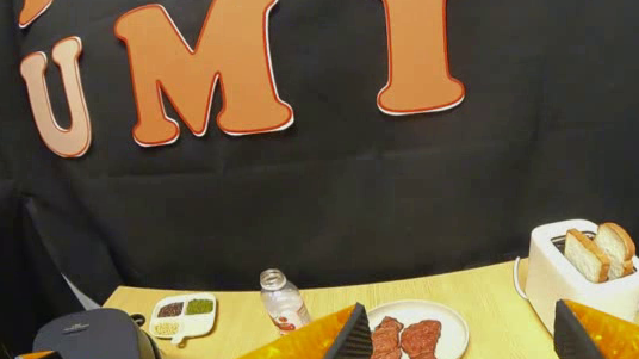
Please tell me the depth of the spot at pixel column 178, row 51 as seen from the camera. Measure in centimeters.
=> around 64.3 cm
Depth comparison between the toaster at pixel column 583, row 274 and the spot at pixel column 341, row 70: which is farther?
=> the spot at pixel column 341, row 70
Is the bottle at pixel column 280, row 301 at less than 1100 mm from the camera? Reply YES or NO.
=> YES
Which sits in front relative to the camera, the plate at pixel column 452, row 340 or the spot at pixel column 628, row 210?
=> the plate at pixel column 452, row 340
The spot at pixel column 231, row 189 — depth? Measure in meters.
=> around 0.750 m
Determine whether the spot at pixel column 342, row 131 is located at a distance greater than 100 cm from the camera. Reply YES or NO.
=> NO
